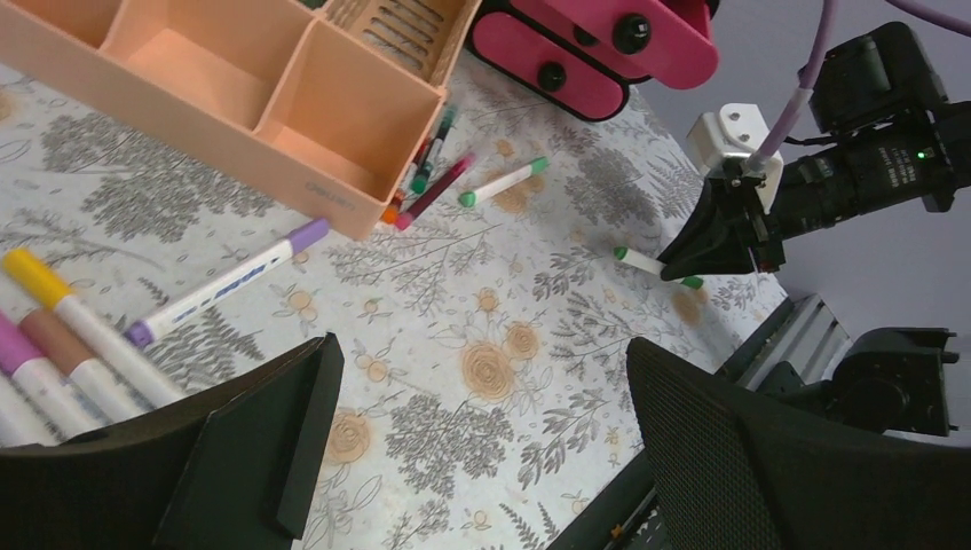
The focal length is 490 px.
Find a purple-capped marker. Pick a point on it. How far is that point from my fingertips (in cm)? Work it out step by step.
Where the fingertips would meet: at (480, 342), depth ≈ 14.9 cm
Purple-capped marker: at (150, 329), depth ≈ 22.8 cm
Forward = object depth − fingertip depth = 22.8 − 14.9 = 7.9 cm
Right of the fingertips ≈ -15.6 cm
Down from the fingertips ≈ 0.4 cm
Straight-line distance = √(forward² + right² + down²) = √(7.9² + (-15.6)² + 0.4²) = 17.5 cm
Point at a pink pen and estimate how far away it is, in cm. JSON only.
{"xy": [476, 154], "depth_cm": 42.8}
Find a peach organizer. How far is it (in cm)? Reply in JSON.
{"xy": [291, 92], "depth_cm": 30.3}
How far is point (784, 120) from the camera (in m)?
0.319
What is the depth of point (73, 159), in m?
0.256
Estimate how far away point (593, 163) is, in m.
0.538
